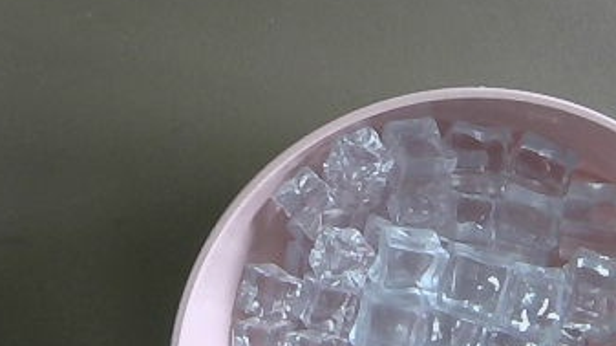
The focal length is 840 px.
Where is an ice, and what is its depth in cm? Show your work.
Position in the image: (269, 290)
Endpoints: (239, 288), (299, 293)
Size in pixels = sqrt((299 - 239)**2 + (293 - 288)**2) = 60 px
Physical size ~ 2.4 cm
Distance from the camera = focal length * physical size / size in pixels = 840 * 2.4 / 60 = 33.6 cm
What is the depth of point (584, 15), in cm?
36.6
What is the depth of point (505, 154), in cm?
32.5
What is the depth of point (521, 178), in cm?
32.3
